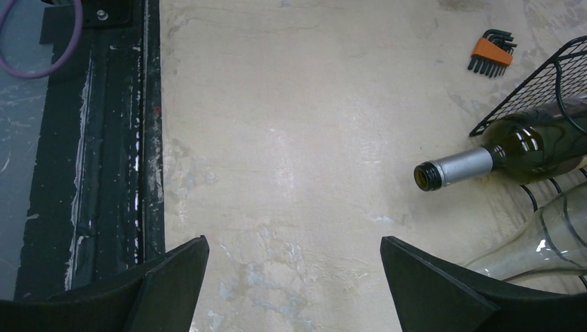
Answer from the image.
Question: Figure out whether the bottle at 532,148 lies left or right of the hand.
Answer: right

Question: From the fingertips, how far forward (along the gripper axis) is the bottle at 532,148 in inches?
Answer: 5.3

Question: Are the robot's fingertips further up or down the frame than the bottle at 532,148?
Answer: down

